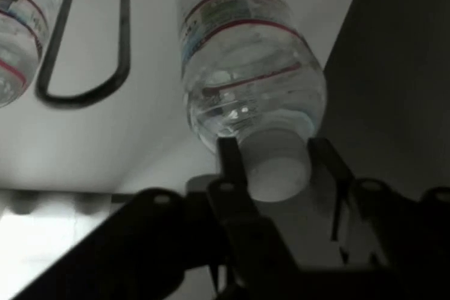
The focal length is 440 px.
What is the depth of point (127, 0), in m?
0.212
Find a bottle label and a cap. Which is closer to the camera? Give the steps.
Bottle label: at (2, 0), depth ≈ 29.3 cm
Cap: at (273, 149), depth ≈ 15.6 cm
Compare the depths: 15.6 < 29.3
Closer to the camera: cap
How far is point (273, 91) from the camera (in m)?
0.176
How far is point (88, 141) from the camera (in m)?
0.538
